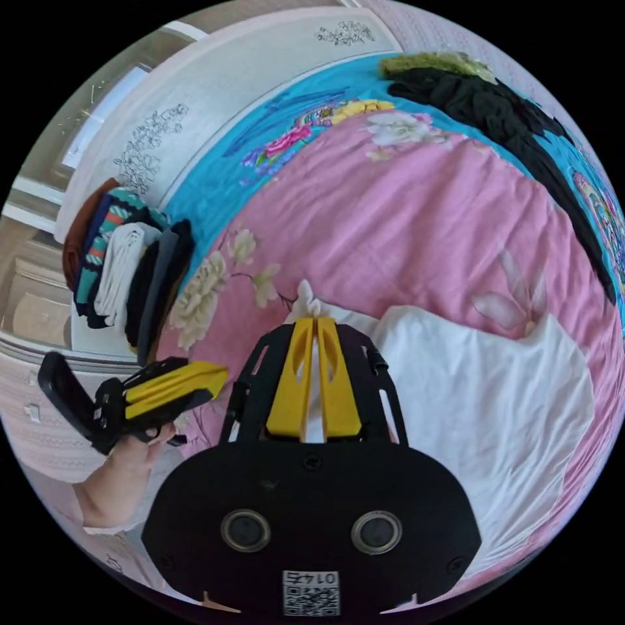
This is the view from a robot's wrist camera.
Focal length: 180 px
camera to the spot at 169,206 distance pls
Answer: 21.2 in.
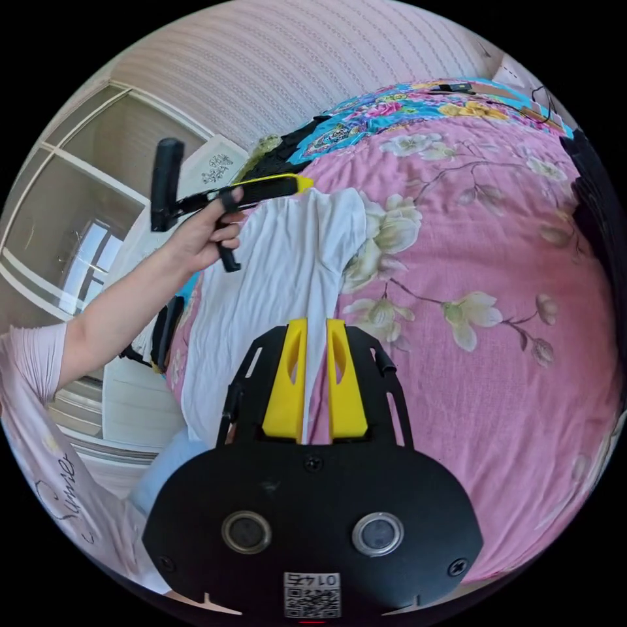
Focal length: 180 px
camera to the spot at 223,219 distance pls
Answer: 7.7 in.
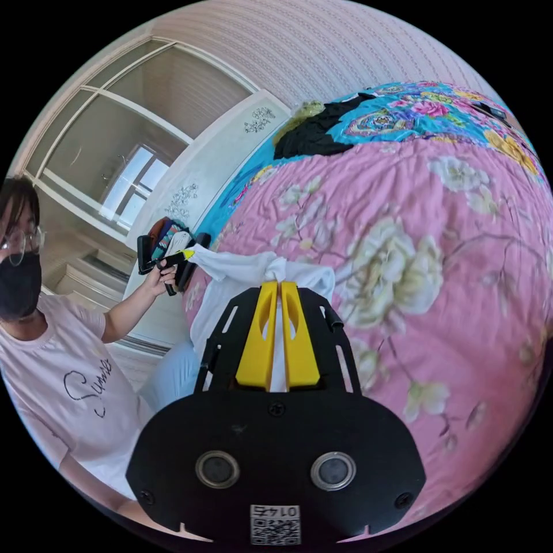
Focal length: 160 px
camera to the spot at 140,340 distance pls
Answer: 56.8 in.
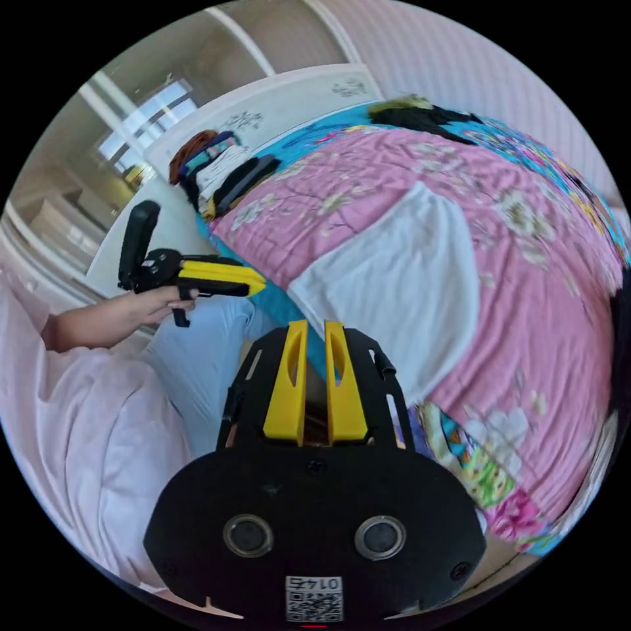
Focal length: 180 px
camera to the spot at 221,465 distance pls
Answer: 1.6 in.
